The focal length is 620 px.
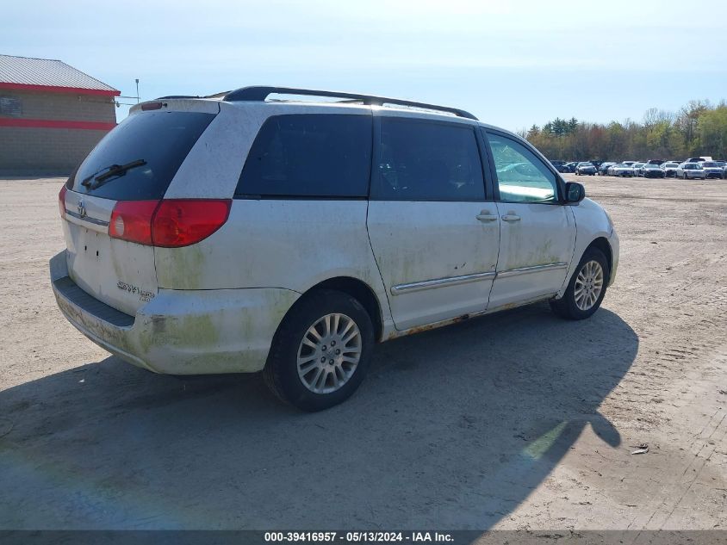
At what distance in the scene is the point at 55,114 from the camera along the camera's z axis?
35362 millimetres

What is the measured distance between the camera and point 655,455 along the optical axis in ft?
12.1

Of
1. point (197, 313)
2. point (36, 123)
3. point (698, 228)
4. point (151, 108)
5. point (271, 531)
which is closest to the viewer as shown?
point (271, 531)

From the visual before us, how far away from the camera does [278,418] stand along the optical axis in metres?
4.00

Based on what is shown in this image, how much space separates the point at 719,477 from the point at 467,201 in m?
2.48

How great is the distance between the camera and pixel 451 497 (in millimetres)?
3178

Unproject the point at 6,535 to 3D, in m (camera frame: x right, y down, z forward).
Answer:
(-1.57, 1.16, 2.75)

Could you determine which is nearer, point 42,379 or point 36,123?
point 42,379

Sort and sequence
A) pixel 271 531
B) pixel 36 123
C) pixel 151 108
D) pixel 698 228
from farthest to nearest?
pixel 36 123
pixel 698 228
pixel 151 108
pixel 271 531

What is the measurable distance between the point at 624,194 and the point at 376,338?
27864mm

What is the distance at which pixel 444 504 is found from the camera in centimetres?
311

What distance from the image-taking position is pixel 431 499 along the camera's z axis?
314 cm

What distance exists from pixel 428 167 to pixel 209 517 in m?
2.85

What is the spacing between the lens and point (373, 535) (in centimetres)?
286

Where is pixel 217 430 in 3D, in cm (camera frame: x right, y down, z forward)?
(-89, 97, 381)

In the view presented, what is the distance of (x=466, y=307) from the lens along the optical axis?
4958 mm

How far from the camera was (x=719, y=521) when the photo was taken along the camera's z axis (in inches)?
121

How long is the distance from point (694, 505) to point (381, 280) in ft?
7.22

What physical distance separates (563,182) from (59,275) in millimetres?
4413

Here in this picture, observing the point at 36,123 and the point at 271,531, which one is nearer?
the point at 271,531

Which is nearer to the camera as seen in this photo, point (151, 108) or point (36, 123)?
point (151, 108)

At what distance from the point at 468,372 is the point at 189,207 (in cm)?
258

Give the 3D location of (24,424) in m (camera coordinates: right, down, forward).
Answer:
(-2.05, 0.92, 3.78)
